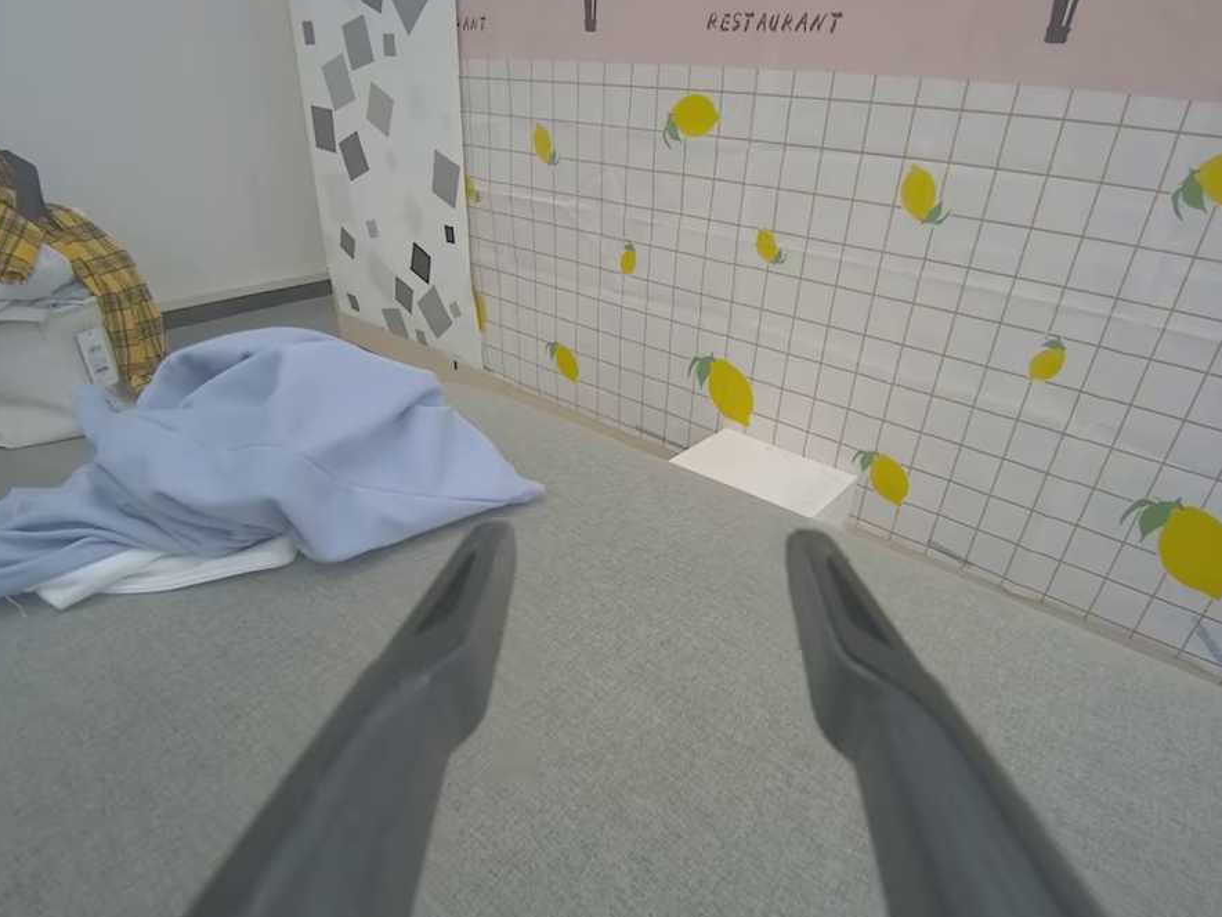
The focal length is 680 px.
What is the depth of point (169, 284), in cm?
176.7
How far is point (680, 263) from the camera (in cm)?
99.1
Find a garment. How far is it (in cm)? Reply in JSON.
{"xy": [238, 465], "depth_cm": 32.3}
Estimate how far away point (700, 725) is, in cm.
28.2
